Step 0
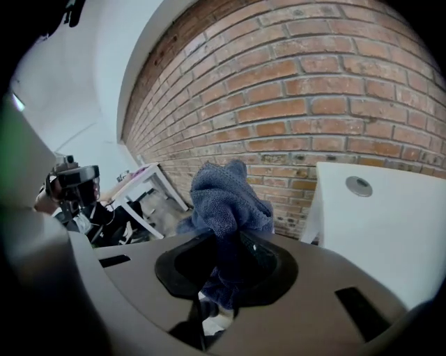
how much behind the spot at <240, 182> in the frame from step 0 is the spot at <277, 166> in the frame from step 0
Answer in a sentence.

It's 286 mm farther away.

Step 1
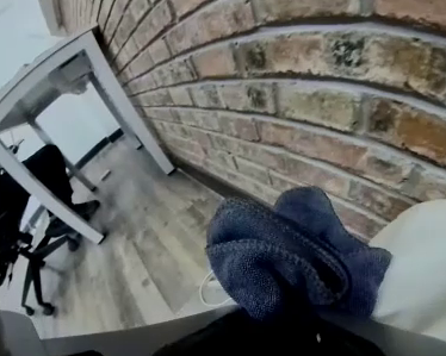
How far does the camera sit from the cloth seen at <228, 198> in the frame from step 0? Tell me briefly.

Close to 99 mm.

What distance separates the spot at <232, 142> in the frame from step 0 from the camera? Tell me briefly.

Maybe 435 mm.

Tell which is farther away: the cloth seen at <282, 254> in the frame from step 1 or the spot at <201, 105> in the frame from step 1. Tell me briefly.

the spot at <201, 105> in the frame from step 1

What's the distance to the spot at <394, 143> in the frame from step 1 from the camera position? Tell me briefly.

Around 132 mm.

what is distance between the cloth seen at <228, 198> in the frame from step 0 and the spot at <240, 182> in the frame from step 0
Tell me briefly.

Around 21 mm, point to point.

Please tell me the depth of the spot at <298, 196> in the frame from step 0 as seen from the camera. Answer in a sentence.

The depth is 420 mm.

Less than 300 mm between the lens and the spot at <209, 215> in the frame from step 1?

no

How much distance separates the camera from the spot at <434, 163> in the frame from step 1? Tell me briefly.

Close to 101 mm.

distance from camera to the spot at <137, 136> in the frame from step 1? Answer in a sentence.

Its depth is about 858 mm.

